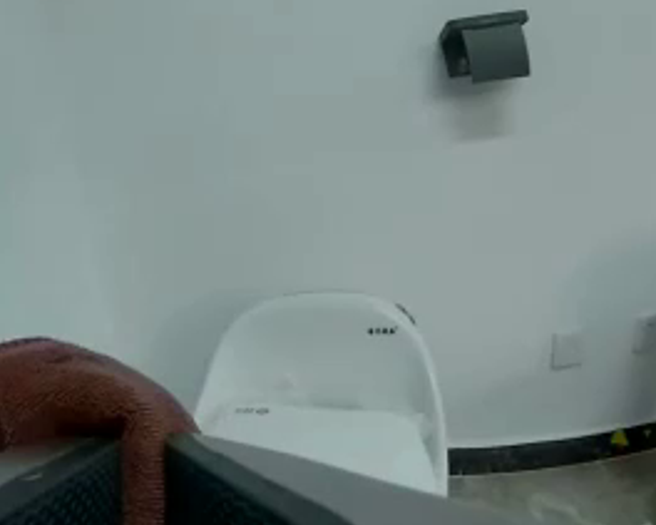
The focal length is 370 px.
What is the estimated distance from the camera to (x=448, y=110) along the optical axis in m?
0.867

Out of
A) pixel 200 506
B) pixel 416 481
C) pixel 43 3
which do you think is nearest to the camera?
pixel 200 506

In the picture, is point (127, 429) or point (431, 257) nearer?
point (127, 429)

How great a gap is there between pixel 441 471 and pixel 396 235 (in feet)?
1.779

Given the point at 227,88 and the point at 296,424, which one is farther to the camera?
the point at 227,88

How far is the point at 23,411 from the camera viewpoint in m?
0.073

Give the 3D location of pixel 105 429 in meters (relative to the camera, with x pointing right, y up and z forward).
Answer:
(-0.056, -0.047, 0.085)

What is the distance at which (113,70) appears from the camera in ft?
2.804

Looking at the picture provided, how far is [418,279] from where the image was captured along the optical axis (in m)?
0.956

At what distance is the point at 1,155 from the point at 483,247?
115.9 cm

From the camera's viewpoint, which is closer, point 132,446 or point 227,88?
point 132,446

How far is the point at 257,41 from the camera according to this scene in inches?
33.06

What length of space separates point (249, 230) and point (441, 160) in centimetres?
48.2

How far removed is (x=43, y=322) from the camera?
73.7 centimetres

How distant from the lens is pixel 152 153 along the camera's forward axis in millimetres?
914

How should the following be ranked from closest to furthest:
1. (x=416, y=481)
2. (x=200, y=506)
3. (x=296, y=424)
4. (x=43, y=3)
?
(x=200, y=506) < (x=416, y=481) < (x=296, y=424) < (x=43, y=3)

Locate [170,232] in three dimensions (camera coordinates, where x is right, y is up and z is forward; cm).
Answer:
(-42.4, 8.3, 96.8)

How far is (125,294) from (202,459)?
3.613 feet

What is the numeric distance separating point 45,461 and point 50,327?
948 millimetres

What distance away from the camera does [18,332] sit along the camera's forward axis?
652mm

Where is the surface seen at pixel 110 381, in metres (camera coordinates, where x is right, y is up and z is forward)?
(-0.055, -0.034, 0.086)

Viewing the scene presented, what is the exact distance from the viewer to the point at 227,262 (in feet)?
3.211

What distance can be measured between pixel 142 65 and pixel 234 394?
867 mm
